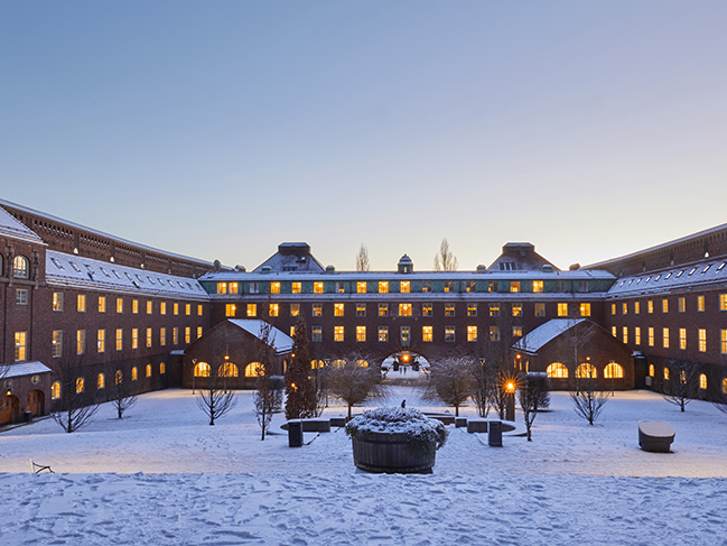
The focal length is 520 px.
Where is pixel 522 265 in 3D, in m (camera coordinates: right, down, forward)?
(20.52, -0.99, 66.13)

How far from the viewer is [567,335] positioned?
44.4 meters

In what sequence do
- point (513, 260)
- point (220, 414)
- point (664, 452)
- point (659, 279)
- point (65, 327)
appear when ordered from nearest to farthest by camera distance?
point (664, 452) → point (220, 414) → point (65, 327) → point (659, 279) → point (513, 260)

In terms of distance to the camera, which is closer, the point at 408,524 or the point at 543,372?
the point at 408,524

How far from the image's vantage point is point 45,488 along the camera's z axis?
33.0 ft

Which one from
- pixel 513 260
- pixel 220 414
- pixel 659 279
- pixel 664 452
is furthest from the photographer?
pixel 513 260

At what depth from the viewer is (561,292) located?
5474 centimetres

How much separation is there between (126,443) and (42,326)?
18.8 metres

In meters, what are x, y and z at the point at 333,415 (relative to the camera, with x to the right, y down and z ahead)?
(-1.67, 8.07, 29.86)

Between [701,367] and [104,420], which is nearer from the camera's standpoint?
[104,420]

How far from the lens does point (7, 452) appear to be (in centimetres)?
1868

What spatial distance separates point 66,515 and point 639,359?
1856 inches

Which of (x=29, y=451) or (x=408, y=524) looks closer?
(x=408, y=524)

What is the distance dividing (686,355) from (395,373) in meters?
30.8

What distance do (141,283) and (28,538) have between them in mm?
42526

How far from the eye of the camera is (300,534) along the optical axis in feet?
25.9

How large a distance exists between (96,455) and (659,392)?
41.7m

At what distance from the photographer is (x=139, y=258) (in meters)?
50.7

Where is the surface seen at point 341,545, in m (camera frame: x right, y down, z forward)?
(-0.31, 3.91, 7.54)

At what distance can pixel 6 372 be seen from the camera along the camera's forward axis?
29.0 metres

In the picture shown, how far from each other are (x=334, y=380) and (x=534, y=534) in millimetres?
29885

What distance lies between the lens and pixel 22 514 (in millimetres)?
8816

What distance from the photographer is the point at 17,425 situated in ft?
98.3
